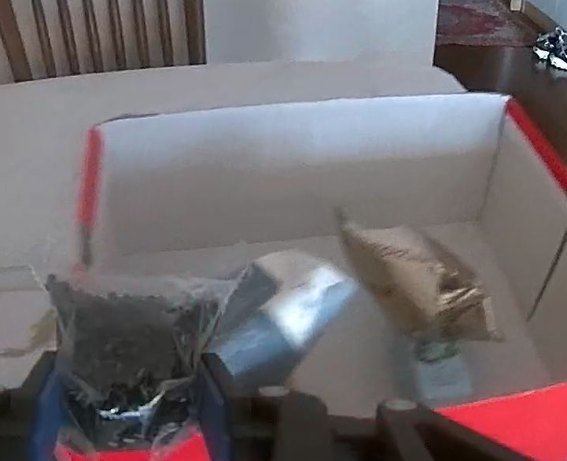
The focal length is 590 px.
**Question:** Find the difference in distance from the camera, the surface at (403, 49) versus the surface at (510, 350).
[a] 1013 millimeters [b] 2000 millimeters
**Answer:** [a]

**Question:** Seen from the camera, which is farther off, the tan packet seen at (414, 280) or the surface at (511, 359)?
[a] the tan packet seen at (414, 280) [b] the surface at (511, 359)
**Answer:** [b]

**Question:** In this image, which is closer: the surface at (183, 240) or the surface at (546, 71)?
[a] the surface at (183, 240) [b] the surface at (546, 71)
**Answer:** [a]

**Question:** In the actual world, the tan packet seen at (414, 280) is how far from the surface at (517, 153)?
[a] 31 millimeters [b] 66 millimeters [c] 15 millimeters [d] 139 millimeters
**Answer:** [d]

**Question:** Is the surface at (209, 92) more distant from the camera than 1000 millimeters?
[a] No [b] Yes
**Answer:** [a]

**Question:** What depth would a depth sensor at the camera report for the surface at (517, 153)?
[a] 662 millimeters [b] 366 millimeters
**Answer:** [b]

